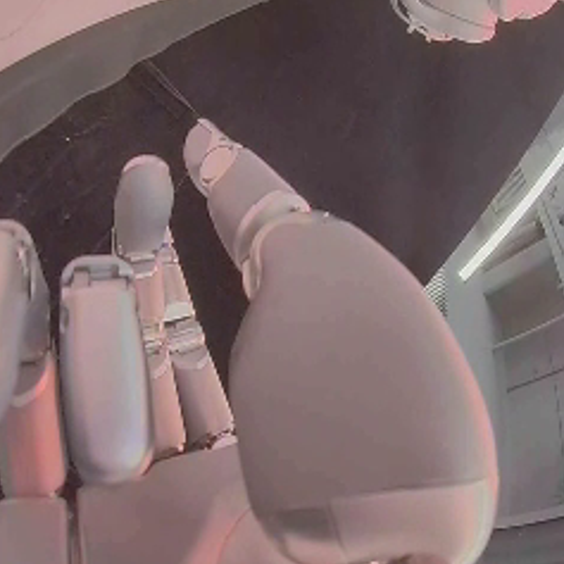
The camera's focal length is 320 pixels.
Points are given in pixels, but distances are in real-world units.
- how far is it point (355,153) to point (484,108)
No need to be exact.
- 52 centimetres
- distance from camera to point (355,153)? No need to be exact.
- 104 centimetres
- Please report the distance between the lens and point (515,358). No need to be exact.
- 238 centimetres
- depth check: point (379,163) beyond point (472,301)? Reply YES or NO.
- NO
- Which object, point (65,89) or point (484,108), has more distance to the camera?
- point (484,108)
- What is the true 3D distance from point (65,89) to point (3,51)? No need to be exact.
- 11 centimetres
- Camera-to-point (3,51) range? No need to be exact.
- 13 centimetres
